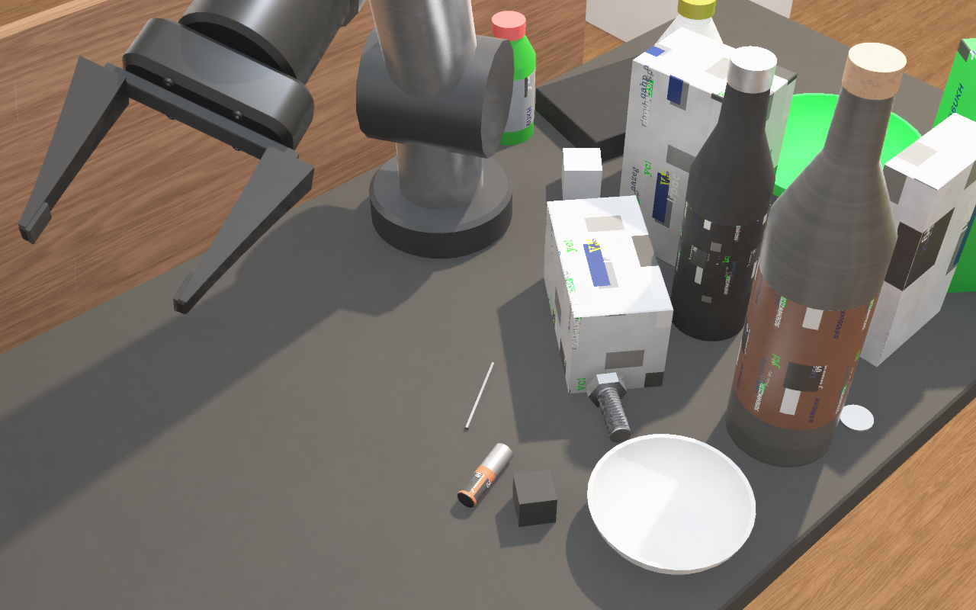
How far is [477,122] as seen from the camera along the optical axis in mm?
849

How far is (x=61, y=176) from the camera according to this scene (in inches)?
19.08

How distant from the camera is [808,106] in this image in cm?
104.8

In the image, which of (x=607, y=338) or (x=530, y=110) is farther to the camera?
(x=530, y=110)

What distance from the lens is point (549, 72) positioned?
150.7 cm

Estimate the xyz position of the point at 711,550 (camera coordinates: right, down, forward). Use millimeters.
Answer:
(143, 157, 724)

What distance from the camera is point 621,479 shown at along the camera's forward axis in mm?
759

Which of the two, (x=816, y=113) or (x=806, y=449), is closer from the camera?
(x=806, y=449)

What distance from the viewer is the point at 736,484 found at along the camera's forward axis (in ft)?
2.43

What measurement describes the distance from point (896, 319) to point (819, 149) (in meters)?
0.27

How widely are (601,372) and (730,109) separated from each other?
8.15 inches

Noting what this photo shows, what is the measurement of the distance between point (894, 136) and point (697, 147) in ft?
0.90

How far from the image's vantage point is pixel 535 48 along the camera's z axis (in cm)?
146.1

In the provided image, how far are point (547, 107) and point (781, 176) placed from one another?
8.97 inches

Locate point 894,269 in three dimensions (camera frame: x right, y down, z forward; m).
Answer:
(0.285, -0.025, 0.791)

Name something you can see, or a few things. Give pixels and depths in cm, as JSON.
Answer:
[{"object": "battery", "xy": [485, 475], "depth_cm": 76.0}]

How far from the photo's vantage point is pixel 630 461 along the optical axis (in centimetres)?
76.4

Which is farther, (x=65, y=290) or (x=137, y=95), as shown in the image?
(x=65, y=290)
